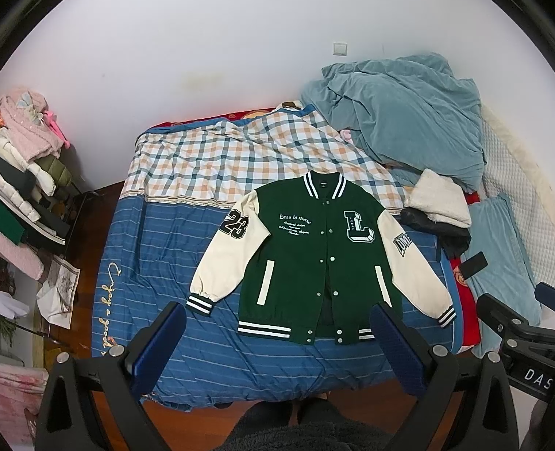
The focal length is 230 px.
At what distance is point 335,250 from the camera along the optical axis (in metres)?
0.750

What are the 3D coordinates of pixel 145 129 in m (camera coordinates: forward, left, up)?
(1.260, 0.915, 0.680)

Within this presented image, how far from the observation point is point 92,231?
54.91 inches

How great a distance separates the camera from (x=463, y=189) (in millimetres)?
825

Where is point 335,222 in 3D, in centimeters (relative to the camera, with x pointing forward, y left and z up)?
(81.0, -21.5, 1.2)

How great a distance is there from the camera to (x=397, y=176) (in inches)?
36.17

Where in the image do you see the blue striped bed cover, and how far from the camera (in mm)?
(136, 282), 711 mm

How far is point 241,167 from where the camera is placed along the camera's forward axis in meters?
0.997

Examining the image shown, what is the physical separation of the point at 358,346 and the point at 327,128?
958mm

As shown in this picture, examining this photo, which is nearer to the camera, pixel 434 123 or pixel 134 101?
pixel 434 123

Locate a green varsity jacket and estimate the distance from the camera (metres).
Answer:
(322, 260), 0.732 metres

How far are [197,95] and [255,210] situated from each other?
2.931 feet

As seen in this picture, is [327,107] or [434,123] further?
[327,107]

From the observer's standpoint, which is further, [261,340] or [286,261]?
[286,261]

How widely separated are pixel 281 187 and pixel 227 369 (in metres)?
0.695

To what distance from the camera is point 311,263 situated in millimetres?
731

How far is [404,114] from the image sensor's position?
77.7cm

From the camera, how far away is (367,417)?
83.1cm

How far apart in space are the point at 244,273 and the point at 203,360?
318 mm
